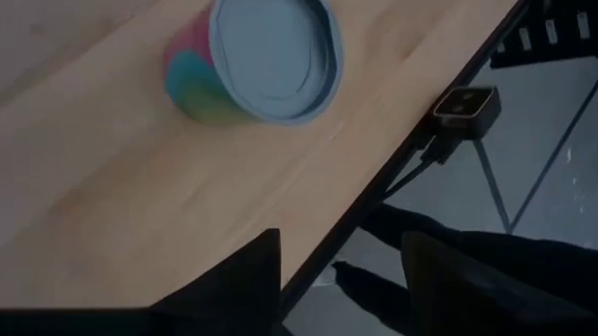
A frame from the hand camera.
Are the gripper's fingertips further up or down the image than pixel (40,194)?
In the image, the gripper's fingertips appear further down.

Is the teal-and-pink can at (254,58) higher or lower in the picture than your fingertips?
The teal-and-pink can at (254,58) is higher in the picture.

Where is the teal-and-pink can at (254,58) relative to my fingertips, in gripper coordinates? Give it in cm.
The gripper should go 3.5 cm to the left, 5.8 cm up and 5.1 cm forward.

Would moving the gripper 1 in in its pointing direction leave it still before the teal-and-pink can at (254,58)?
Yes

